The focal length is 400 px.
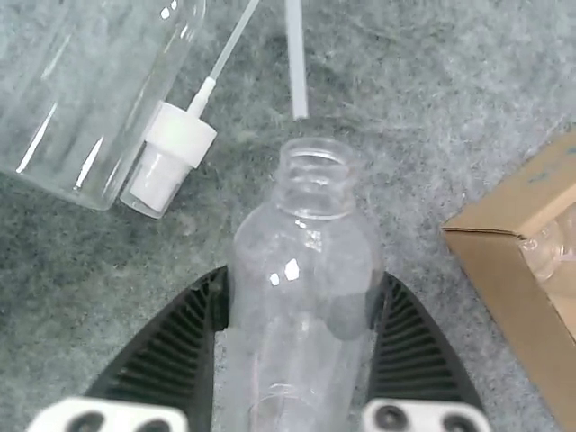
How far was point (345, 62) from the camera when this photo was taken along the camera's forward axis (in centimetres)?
18.0

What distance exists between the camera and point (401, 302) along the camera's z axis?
117 mm

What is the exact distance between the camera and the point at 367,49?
0.596 ft

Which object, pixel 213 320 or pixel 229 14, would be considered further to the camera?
pixel 229 14

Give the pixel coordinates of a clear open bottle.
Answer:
[307, 261]

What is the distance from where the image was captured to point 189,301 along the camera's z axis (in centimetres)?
11.4

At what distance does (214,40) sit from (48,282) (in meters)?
0.117

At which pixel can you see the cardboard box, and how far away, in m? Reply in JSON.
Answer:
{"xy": [517, 271], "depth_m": 0.148}

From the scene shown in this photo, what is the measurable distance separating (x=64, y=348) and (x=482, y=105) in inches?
8.25

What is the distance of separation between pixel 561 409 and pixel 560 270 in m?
0.063

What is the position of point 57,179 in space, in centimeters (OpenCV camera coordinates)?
(-9.3, -1.5, 15.7)

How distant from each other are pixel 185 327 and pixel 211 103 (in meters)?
0.100

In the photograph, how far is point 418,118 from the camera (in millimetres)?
186

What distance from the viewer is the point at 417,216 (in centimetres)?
18.6

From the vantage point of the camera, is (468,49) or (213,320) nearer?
(213,320)

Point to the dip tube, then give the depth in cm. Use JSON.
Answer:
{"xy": [295, 62], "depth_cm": 17.5}

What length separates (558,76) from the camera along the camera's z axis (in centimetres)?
20.0

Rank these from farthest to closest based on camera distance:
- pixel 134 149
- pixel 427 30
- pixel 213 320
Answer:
1. pixel 427 30
2. pixel 134 149
3. pixel 213 320

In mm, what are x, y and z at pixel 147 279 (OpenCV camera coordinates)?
(-61, 25, 164)

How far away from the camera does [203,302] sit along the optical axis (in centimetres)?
11.5
